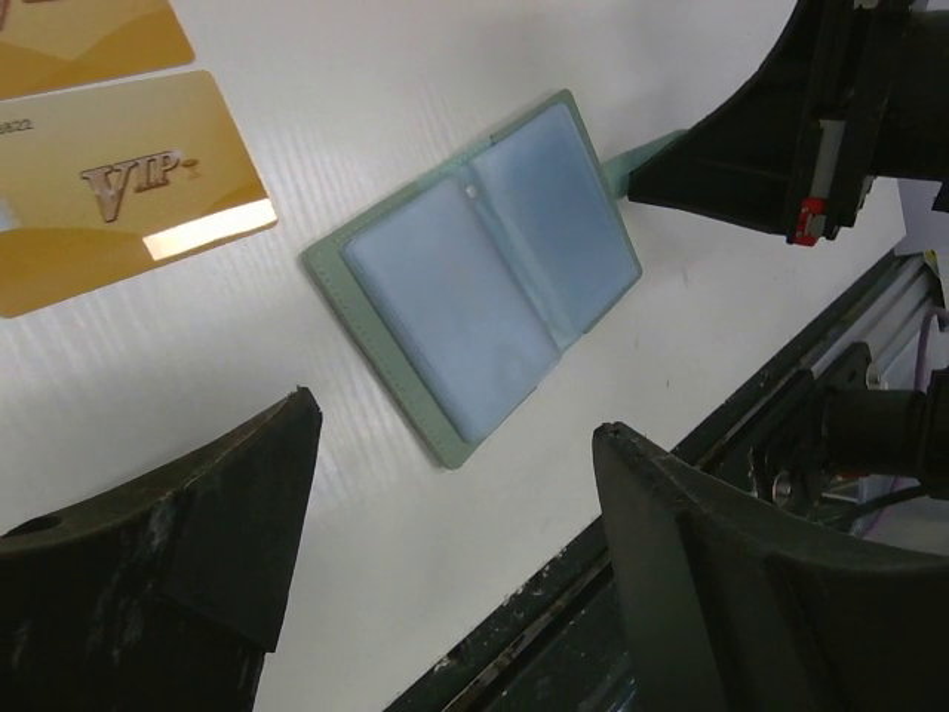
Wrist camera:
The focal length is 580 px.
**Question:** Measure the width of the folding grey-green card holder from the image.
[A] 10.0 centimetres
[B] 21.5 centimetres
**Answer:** A

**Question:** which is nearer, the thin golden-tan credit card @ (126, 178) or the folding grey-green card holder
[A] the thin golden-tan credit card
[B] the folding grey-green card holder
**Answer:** A

